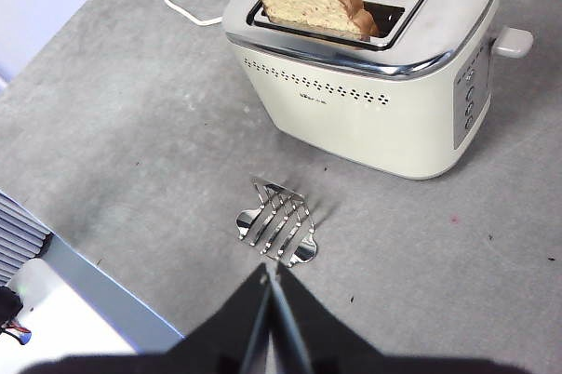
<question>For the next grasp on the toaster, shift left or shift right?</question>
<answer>right</answer>
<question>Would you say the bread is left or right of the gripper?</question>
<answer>right</answer>
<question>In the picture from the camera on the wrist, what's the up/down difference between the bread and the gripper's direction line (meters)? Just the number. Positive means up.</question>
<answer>0.094</answer>
